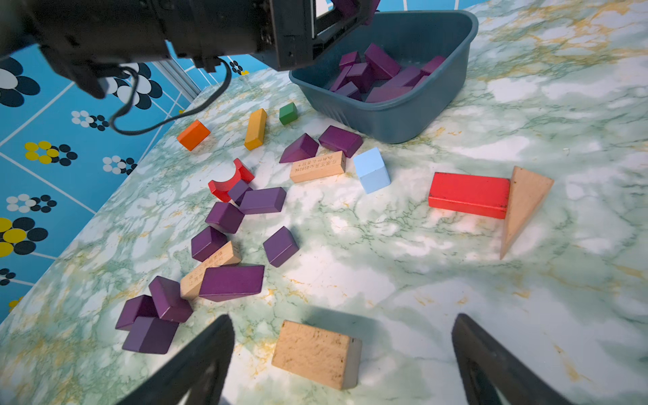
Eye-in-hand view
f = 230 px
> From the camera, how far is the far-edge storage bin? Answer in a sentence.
The distance from the camera to the far-edge storage bin is 30.8 cm.
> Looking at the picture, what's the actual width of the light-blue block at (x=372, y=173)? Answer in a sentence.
The width across the light-blue block at (x=372, y=173) works out to 2.8 cm.
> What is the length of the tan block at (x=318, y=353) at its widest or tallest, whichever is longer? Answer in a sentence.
The span of the tan block at (x=318, y=353) along its longest direction is 6.3 cm.
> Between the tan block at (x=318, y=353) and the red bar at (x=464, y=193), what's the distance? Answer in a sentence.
Measured in 3D, the distance from the tan block at (x=318, y=353) to the red bar at (x=464, y=193) is 16.8 cm.
